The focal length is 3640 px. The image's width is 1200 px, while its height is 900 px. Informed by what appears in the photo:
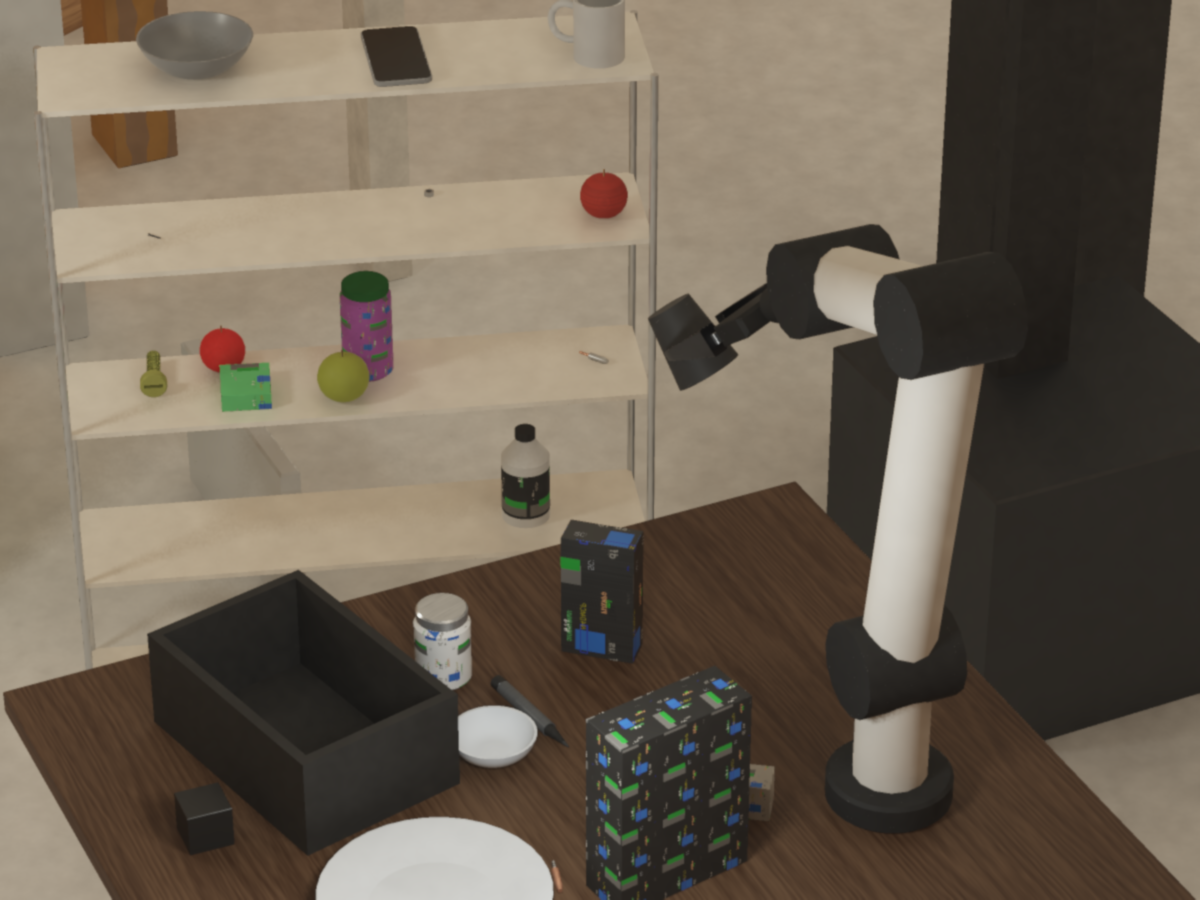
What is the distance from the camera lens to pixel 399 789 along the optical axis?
3.887 meters

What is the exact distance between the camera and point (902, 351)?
138.25 inches

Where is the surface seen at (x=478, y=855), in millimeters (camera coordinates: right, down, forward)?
(-128, 426, 3826)

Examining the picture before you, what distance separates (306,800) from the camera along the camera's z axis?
12.474 feet

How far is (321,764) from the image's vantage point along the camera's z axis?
3793 millimetres

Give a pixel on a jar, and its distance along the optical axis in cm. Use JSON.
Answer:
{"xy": [444, 638], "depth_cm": 404.0}

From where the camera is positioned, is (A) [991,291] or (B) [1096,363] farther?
(B) [1096,363]

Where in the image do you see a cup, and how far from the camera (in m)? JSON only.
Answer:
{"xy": [678, 329], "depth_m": 4.148}

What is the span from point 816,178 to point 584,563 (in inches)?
105.54

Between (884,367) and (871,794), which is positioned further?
(884,367)

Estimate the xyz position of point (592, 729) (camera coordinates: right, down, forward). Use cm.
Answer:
(-0.8, 28.2, 367.6)

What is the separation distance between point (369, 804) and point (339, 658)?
0.234m

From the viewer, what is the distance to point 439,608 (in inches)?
159.57

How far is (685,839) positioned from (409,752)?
12.71 inches

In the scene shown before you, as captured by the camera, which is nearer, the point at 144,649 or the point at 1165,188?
the point at 144,649

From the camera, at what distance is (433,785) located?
12.856 feet

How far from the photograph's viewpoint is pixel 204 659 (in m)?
4.028

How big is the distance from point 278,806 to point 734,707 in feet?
1.684

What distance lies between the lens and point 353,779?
3.834 metres
